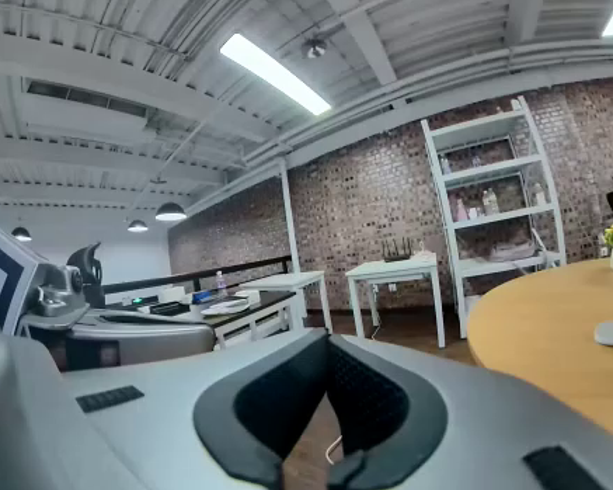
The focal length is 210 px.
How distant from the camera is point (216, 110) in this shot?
2.116 meters

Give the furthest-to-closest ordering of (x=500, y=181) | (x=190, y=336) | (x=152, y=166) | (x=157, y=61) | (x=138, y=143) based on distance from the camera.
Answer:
(x=152, y=166) > (x=138, y=143) > (x=500, y=181) > (x=157, y=61) > (x=190, y=336)

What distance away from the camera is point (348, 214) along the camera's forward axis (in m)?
3.001

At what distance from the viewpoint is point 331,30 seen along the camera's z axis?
148.7 centimetres

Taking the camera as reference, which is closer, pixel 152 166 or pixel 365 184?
pixel 365 184

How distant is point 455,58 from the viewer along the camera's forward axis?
1.734m

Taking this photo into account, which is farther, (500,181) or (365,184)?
(365,184)

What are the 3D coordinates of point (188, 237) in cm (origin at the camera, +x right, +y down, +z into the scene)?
(-348.9, -16.6, 595.9)

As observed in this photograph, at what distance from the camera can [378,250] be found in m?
2.800

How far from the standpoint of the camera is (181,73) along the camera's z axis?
176.8 cm

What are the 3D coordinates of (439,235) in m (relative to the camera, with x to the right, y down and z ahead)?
(1.618, -0.100, 2.298)

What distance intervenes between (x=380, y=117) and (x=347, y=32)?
49.53 inches

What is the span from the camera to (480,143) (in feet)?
6.020

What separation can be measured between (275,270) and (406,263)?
8.005 feet

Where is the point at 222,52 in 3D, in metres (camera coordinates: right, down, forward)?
(-0.634, -1.341, 1.130)

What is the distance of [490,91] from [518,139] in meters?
0.701

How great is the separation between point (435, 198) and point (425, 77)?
1460 millimetres

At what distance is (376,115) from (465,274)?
235.5 centimetres

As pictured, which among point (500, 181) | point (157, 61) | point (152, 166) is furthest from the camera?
point (152, 166)

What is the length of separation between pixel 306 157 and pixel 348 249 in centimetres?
163.3

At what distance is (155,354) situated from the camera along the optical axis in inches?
4.92

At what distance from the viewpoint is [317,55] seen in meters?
1.303

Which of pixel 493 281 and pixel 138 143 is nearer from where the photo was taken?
pixel 493 281
